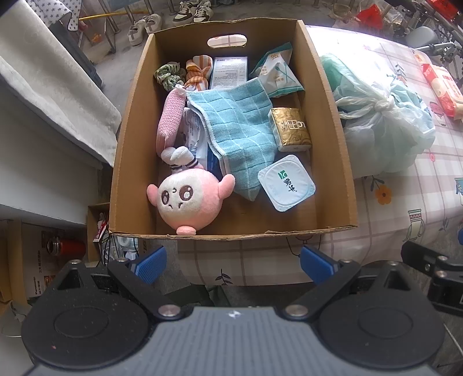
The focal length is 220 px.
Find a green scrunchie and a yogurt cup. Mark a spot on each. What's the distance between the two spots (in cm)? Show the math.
Green scrunchie: at (167, 75), depth ≈ 33.4 cm
Yogurt cup: at (286, 182), depth ≈ 28.2 cm
Offset across the image ≈ 27.4 cm
Depth offset = 33.4 - 28.2 = 5.2 cm
Distance = √(offset across the image² + depth offset²) = √(27.4² + 5.2²) = 27.9 cm
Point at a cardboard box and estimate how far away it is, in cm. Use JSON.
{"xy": [130, 121], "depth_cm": 26.4}
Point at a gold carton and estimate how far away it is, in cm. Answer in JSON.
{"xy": [290, 128], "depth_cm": 32.2}
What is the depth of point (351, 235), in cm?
31.5
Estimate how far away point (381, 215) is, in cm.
31.4
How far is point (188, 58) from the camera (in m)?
0.389
